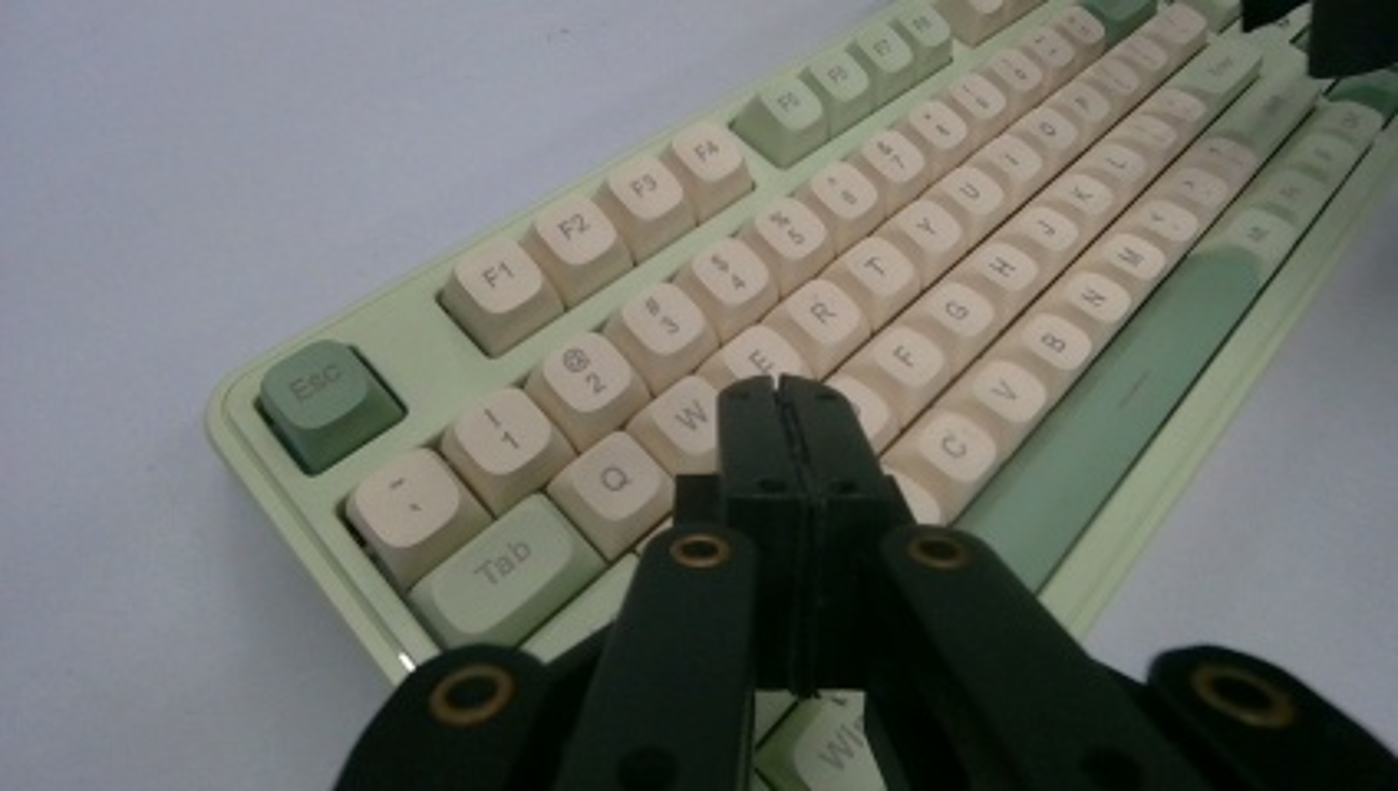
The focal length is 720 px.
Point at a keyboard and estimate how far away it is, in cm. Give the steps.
Position in the image: (1007, 219)
Edges: (244, 367), (1310, 294)
Span in pixels = sqrt((1310 - 244)^2 + (367 - 294)^2) = 1068 px
Physical span: about 24.4 cm
Distance = focal length * physical span / span in pixels = 720 * 24.4 / 1068 = 16.4 cm
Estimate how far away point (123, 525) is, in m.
0.145
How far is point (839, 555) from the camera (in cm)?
7.3
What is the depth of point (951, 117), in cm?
18.4
